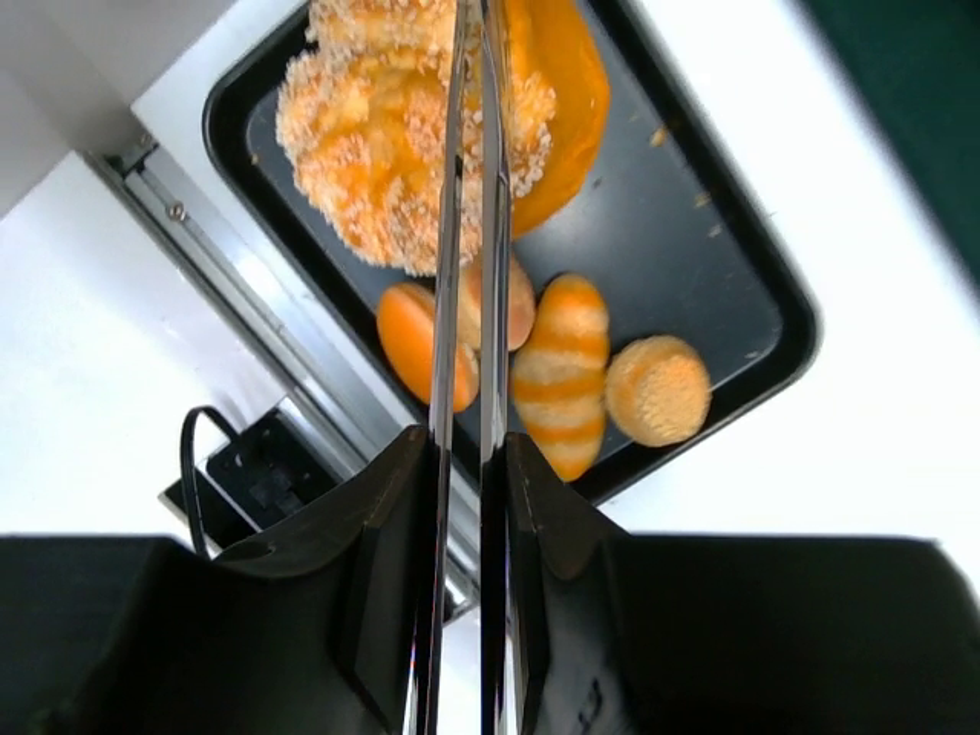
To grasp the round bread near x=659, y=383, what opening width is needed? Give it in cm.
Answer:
approximately 6.3cm
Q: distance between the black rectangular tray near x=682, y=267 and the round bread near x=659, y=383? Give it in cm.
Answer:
approximately 7.7cm
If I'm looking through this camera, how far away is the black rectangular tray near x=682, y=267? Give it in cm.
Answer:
approximately 37.2cm
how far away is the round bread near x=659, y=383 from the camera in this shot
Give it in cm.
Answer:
approximately 35.2cm
